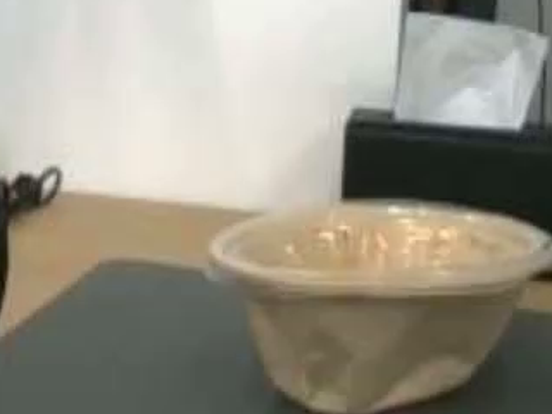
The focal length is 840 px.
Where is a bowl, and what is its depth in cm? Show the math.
Position in the image: (382, 304)
Edge pixels: (250, 325), (526, 282)
Size in pixels = √((526 - 250)² + (325 - 282)²) = 279 px
True size ≈ 14.5 cm
Depth = focal length · true size / size in pixels = 840 · 14.5 / 279 = 43.7 cm
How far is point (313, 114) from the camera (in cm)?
89.4
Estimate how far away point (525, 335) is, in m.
0.597
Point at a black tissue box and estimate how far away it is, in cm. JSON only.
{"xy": [490, 169], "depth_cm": 71.6}
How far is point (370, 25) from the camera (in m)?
0.870
